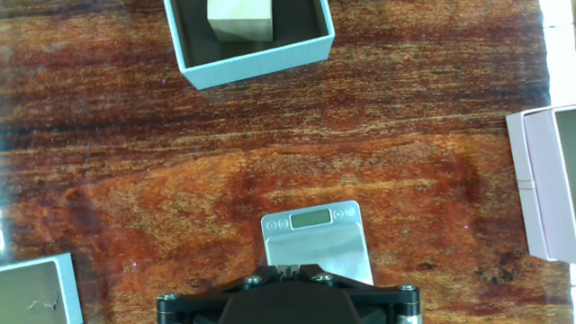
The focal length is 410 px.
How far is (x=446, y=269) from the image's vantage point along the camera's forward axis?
0.443 meters

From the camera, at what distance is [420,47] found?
452mm

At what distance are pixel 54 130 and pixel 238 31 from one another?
0.750 feet

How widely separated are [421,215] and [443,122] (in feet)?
0.344

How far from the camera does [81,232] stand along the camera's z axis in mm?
441

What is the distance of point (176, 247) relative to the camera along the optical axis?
441 mm

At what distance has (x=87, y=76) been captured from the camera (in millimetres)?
448

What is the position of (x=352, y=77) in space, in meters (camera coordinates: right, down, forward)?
(0.067, -0.100, 0.450)

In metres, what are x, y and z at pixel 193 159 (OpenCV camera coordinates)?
(-0.107, -0.009, 0.445)

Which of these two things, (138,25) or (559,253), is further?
(138,25)

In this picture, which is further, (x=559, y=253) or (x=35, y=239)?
(x=35, y=239)

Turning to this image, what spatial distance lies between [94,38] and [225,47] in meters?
0.145

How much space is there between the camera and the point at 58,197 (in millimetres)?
442

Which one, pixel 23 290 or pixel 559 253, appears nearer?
pixel 559 253

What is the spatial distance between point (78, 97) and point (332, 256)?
1.067 feet

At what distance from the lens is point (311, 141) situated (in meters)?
0.447

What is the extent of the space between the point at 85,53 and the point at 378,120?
0.330 m

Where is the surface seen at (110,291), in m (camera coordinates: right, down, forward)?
(-0.195, 0.132, 0.439)

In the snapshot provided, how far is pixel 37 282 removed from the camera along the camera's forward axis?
43.4 centimetres

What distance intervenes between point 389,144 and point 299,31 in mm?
159

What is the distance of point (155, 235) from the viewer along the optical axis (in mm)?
441
